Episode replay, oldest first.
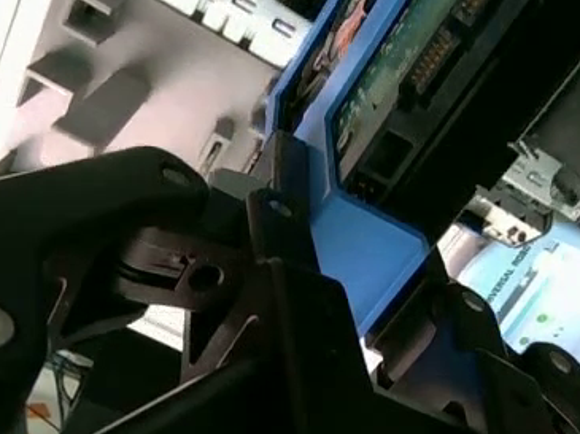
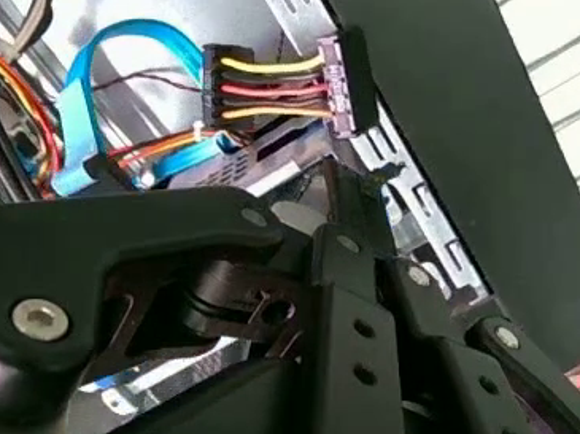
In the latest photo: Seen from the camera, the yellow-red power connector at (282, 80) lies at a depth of 16.5 centimetres.
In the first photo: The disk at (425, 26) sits 13.1 centimetres from the camera.
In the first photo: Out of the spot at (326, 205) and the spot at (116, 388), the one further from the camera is the spot at (116, 388).
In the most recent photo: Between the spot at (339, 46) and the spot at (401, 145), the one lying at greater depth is the spot at (401, 145).
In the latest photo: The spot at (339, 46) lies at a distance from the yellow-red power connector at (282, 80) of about 2.3 centimetres.
